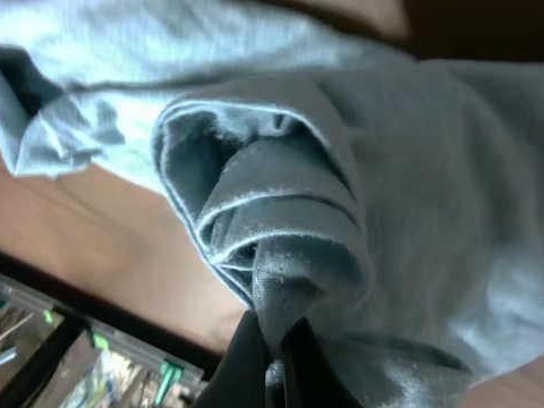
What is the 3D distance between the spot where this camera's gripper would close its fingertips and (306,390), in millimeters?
38

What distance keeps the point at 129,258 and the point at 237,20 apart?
8.93 inches

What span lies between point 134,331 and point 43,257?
0.116 meters

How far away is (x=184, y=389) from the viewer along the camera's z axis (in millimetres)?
382

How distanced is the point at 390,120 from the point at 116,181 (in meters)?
0.194

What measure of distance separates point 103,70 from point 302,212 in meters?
0.141

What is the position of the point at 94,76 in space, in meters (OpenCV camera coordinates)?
(-0.086, -0.062, 0.177)

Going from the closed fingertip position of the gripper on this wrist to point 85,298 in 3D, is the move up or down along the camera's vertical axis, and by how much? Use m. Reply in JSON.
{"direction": "down", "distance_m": 0.066}

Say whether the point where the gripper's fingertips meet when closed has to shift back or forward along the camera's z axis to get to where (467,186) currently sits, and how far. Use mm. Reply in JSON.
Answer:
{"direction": "forward", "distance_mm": 48}

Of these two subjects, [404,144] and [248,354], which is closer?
[248,354]

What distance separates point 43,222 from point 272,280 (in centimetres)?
31.3

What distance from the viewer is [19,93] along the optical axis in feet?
0.698

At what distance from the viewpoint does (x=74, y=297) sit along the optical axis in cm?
39.1

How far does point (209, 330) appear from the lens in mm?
337

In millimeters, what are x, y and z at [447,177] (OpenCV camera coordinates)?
(67, -10, 141)

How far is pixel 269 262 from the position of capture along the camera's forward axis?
83 mm

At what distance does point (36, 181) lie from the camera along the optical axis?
0.944 ft

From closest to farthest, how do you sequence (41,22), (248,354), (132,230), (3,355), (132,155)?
(248,354)
(41,22)
(132,155)
(132,230)
(3,355)

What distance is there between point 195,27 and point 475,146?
0.400 feet

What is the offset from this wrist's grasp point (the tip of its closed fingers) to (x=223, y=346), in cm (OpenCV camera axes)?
(-4.5, 10.0, 25.2)

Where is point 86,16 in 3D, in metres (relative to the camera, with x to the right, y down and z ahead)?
(-0.080, -0.081, 0.158)

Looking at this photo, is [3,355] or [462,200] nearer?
[462,200]

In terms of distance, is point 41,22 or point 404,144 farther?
point 41,22

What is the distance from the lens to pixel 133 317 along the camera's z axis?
378mm

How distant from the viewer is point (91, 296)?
38.1 cm

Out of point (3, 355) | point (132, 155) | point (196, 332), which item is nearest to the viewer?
point (132, 155)

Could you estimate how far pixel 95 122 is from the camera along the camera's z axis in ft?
0.619
